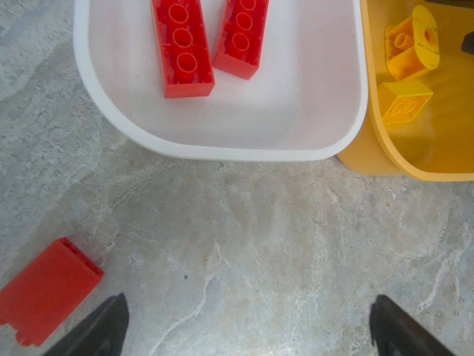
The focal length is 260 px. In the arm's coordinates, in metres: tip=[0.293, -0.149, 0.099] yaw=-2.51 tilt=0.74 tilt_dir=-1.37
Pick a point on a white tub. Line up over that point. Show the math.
White tub: at (286, 115)
Going straight down, the gripper lands at: (198, 268)
Gap right in the picture ≈ 0.068 m
Gap up in the picture ≈ 0.109 m
Picture right, in the arm's axes = (cos(yaw), sin(yaw)) = (cos(-2.51), sin(-2.51)) = (-0.807, -0.590)
Picture up, in the arm's axes = (-sin(yaw), cos(yaw)) = (0.590, -0.807)
Move = gap right * picture right + gap up * picture up = 0.068 * (-0.807, -0.590) + 0.109 * (0.590, -0.807) = (0.009, -0.128) m
Target = tip + move = (0.293, -0.149) + (0.009, -0.128) = (0.302, -0.277) m
Distance to move = sqrt(0.009^2 + (-0.128)^2) = 0.128 m
Lined up before moving (within 0.02 m)? 0.128 >= 0.02, so no
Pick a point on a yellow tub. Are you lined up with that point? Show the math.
Yellow tub: at (453, 144)
Going straight down, the gripper lands at: (198, 268)
Gap right in the picture ≈ 0.248 m
Gap up in the picture ≈ 0.099 m
Picture right, in the arm's axes = (cos(yaw), sin(yaw)) = (cos(-2.51), sin(-2.51)) = (-0.807, -0.590)
Picture up, in the arm's axes = (-sin(yaw), cos(yaw)) = (0.590, -0.807)
Move = gap right * picture right + gap up * picture up = 0.248 * (-0.807, -0.590) + 0.099 * (0.590, -0.807) = (-0.142, -0.226) m
Target = tip + move = (0.293, -0.149) + (-0.142, -0.226) = (0.151, -0.375) m
Distance to move = sqrt((-0.142)^2 + (-0.226)^2) = 0.267 m
Lined up (within 0.02 m)? 0.267 >= 0.02, so no
